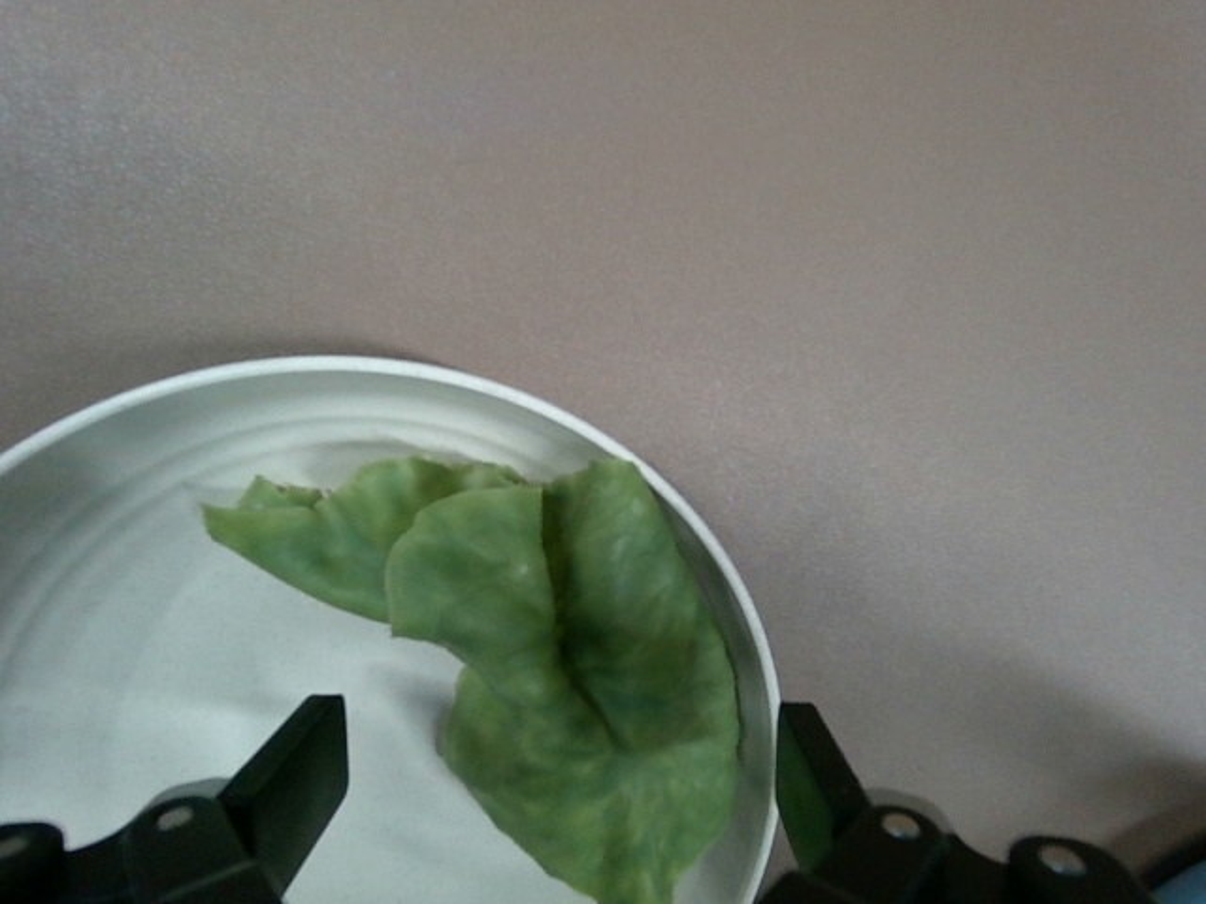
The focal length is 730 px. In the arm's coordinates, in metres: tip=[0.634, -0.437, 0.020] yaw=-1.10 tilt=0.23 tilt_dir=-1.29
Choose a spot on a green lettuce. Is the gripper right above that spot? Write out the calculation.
Green lettuce: pixel (592, 726)
Spot straight below the gripper: (563, 736)
Error right in the image ≈ 0.004 m
Error up in the image ≈ 0.009 m
Image right, in the arm's axes = (cos(yaw), sin(yaw)) = (cos(-1.10), sin(-1.10)) = (0.454, -0.891)
Image up, in the arm's axes = (-sin(yaw), cos(yaw)) = (0.891, 0.454)
Move = error right * image right + error up * image up = 0.004 * (0.454, -0.891) + 0.009 * (0.891, 0.454) = (0.010, 0.001) m
Target = tip + move = (0.634, -0.437) + (0.010, 0.001) = (0.644, -0.436) m
Length of the move = sqrt(0.010^2 + 0.001^2) = 0.010 m
Lined up (within 0.02 m)? 0.010 < 0.02, so yes
